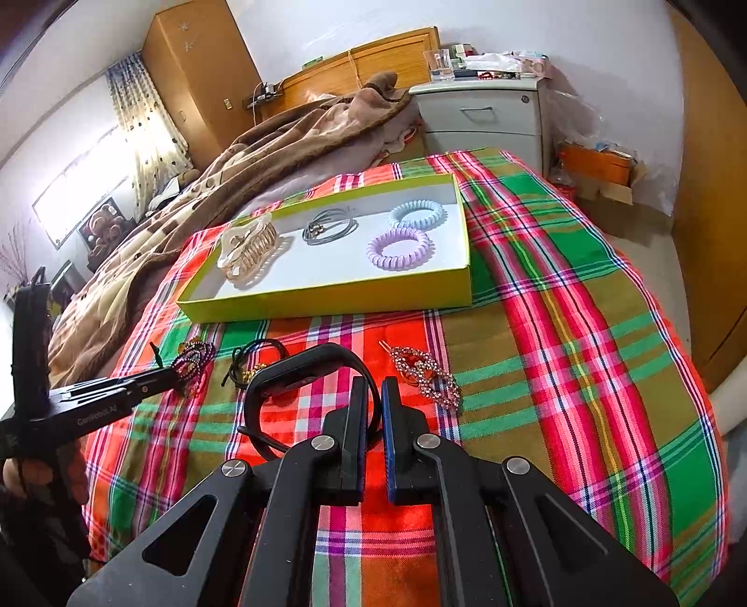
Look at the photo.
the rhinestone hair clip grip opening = 0.8 inches
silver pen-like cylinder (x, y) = Not in this picture
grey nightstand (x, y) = (485,116)
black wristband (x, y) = (299,374)
